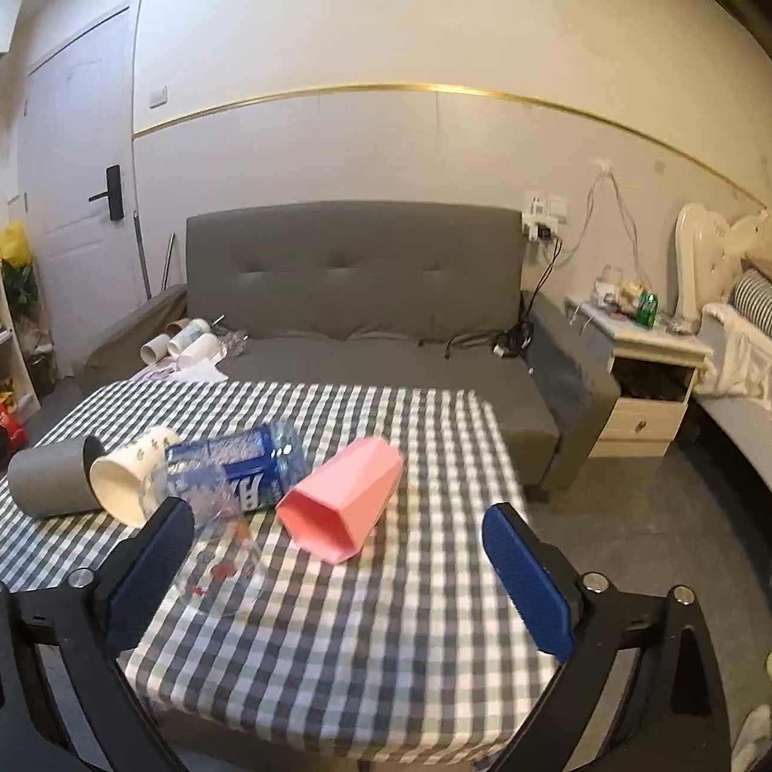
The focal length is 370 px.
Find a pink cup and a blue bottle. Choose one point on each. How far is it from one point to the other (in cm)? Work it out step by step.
Pink cup: at (334, 508), depth ≈ 22.2 cm
Blue bottle: at (262, 459), depth ≈ 26.7 cm
Difference in the image plane ≈ 5.9 cm
Depth difference = 26.7 - 22.2 = 4.5 cm
Total distance = √(difference in the image plane² + depth difference²) = √(5.9² + 4.5²) = 7.4 cm
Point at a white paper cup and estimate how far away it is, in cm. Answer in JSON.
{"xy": [206, 347], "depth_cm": 106.6}
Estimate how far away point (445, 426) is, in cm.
39.5
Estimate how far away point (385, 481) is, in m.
0.269
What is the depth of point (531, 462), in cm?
76.2
